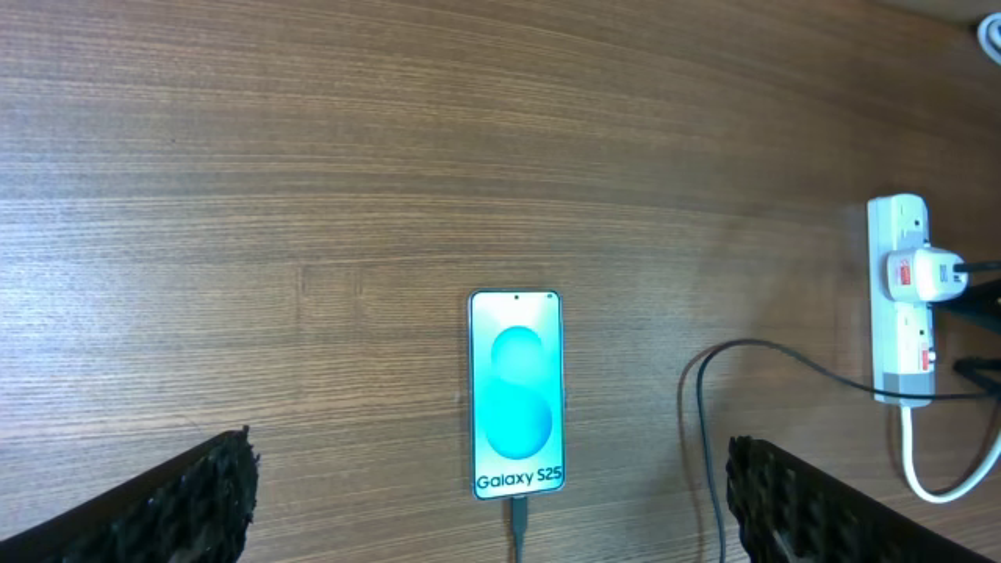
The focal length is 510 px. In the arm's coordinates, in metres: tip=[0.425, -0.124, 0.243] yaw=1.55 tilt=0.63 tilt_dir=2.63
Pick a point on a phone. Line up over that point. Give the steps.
Phone: at (516, 315)
Where the gripper would land: (372, 365)
Offset right in the picture ≈ 0.099 m
Offset up in the picture ≈ 0.035 m
Picture right, in the arm's axes = (cos(yaw), sin(yaw)) = (cos(1.55), sin(1.55)) = (0.021, 1.000)
Picture up, in the arm's axes = (-sin(yaw), cos(yaw)) = (-1.000, 0.021)
Move = offset right · picture right + offset up · picture up = 0.099 · (0.021, 1.000) + 0.035 · (-1.000, 0.021) = (-0.033, 0.100) m
New position = tip + move = (0.425, -0.124) + (-0.033, 0.100) = (0.392, -0.024) m
Length of the move = √((-0.033)² + 0.100²) = 0.105 m
Lined up before moving (within 0.02 m)? 0.105 ≥ 0.02, so no
